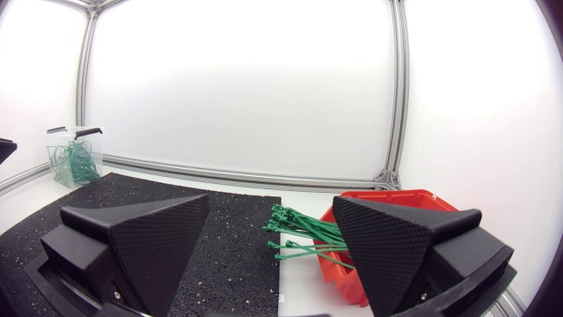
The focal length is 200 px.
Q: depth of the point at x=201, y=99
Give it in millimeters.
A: Approx. 611 mm.
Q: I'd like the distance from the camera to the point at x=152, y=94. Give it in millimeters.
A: Approx. 613 mm.
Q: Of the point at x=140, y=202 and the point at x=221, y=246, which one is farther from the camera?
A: The point at x=140, y=202.
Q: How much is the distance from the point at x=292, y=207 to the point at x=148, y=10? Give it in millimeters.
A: Approx. 902 mm.
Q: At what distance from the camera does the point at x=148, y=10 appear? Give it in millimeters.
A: Approx. 543 mm.
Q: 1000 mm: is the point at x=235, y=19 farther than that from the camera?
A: No.
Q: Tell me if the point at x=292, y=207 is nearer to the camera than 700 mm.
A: Yes.
